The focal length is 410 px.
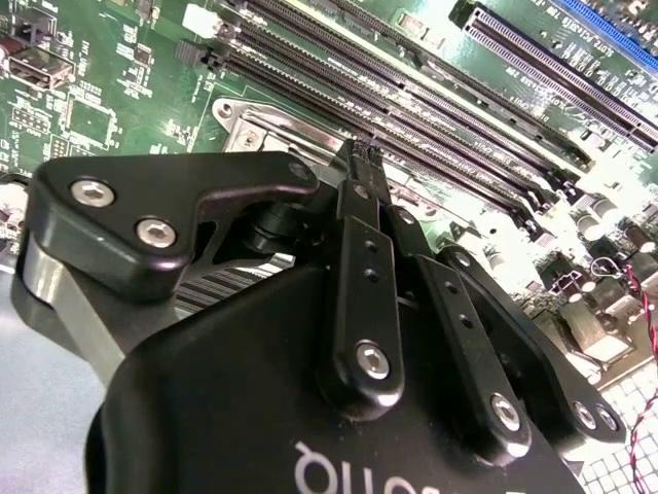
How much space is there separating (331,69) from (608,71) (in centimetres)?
9.7

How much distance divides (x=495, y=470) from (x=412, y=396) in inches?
0.72

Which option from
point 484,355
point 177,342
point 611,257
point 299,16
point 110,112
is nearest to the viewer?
point 177,342

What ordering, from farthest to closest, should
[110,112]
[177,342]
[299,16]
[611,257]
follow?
[611,257]
[110,112]
[299,16]
[177,342]

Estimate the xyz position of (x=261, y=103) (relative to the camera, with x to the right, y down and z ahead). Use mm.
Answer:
(-24, -52, 150)

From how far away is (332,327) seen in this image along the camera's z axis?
7.3 centimetres

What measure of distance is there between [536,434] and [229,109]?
0.457 feet

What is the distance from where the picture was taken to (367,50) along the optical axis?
5.38 inches

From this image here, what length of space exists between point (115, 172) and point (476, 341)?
0.082 meters

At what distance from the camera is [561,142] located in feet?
0.495

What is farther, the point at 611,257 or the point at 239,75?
the point at 611,257

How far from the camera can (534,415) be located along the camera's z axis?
0.094m

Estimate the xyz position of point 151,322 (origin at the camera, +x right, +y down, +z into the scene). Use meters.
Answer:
(-0.031, 0.014, 0.073)

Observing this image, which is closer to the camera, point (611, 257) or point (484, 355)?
point (484, 355)

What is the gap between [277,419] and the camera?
0.060 metres

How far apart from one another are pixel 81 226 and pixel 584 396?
113mm

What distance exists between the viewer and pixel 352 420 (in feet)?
0.215

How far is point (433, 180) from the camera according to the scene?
0.550 feet

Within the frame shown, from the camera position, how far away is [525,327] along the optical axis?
11.0 cm

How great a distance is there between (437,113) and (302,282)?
0.314 feet

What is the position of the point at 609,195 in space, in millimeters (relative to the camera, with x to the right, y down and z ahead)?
(120, -22, 172)

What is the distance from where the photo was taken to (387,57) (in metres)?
0.138

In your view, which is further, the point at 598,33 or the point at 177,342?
the point at 598,33
